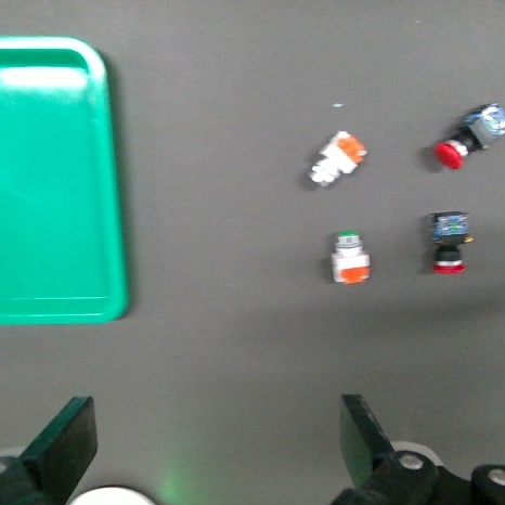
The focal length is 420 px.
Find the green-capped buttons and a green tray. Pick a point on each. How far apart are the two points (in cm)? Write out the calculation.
Green-capped buttons: pixel (350, 260), depth: about 52.0 cm
Green tray: pixel (4, 179), depth: about 50.8 cm
Offset in the image plane: about 43.4 cm
Depth offset = 52.0 - 50.8 = 1.2 cm
Distance = sqrt(offset in the image plane^2 + depth offset^2) = sqrt(43.4^2 + 1.2^2) = 43.4 cm
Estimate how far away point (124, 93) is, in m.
0.484
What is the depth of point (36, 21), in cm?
46.0
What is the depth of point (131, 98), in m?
0.486
